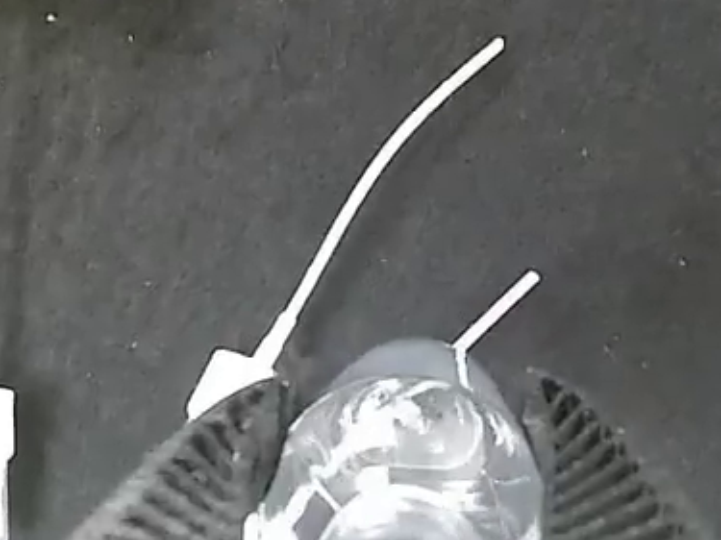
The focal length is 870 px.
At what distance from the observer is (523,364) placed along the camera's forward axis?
0.773 feet

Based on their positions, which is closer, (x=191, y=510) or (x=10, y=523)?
(x=191, y=510)

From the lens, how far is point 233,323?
0.24 meters

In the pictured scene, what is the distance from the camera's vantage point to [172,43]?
0.24 metres

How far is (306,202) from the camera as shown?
0.24 metres

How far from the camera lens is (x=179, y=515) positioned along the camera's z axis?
0.10 metres

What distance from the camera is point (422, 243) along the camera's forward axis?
23.6 centimetres

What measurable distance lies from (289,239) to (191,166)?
0.03 metres

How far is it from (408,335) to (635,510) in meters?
0.14

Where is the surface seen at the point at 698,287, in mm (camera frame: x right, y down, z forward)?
(92, 5, 232)

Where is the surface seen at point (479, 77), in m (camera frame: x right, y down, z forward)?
(0.032, -0.052, 0.234)

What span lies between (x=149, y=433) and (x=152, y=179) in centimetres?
6.8

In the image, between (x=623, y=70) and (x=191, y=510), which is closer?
(x=191, y=510)

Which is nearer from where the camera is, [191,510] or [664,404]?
[191,510]

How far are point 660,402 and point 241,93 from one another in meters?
0.14

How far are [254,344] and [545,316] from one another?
7.9 centimetres

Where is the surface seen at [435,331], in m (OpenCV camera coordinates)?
(0.020, 0.017, 0.237)

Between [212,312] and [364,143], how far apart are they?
0.06 m

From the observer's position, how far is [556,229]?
0.23 m

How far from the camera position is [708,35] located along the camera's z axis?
0.23m

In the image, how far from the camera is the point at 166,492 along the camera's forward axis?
4.17 inches
